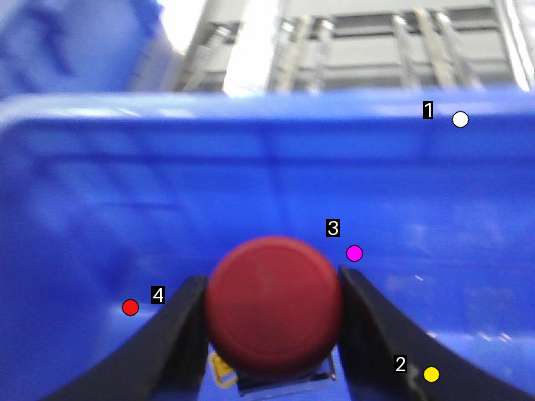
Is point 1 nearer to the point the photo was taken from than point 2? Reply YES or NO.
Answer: NO
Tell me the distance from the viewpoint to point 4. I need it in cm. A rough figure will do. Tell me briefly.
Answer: Approximately 31 cm.
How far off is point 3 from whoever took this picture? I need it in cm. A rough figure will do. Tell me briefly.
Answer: 28 cm.
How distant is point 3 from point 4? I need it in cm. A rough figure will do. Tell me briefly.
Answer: Approximately 17 cm.
